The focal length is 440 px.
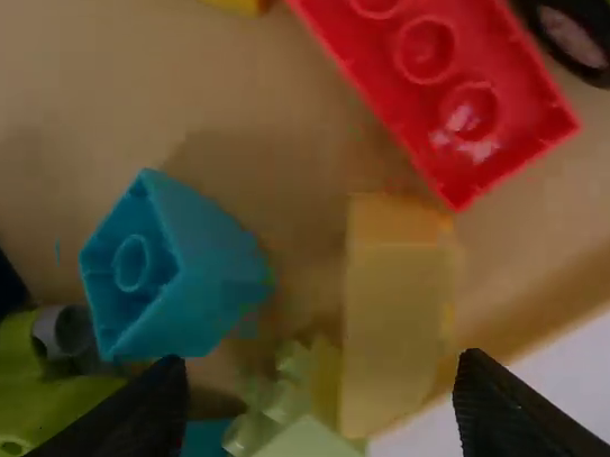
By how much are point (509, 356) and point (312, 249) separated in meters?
0.058

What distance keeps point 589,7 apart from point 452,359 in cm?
9.0

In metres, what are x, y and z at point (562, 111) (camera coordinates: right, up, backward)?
(0.053, 0.024, -0.087)

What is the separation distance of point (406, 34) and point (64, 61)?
3.25 inches

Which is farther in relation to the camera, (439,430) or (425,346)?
(439,430)

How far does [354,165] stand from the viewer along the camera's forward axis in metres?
0.108

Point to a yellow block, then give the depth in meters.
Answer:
[395, 308], 0.089 meters

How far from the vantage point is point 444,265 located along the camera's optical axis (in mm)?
87

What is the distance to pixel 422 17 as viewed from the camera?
83mm

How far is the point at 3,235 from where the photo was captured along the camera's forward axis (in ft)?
0.422

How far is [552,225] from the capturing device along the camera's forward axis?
0.345 ft

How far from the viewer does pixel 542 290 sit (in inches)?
4.38

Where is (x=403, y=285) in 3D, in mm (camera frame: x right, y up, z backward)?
(20, -11, -88)

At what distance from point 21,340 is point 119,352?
0.043 m

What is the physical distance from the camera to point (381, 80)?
92mm

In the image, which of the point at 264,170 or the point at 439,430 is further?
the point at 439,430

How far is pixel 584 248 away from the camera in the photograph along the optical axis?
0.106 metres
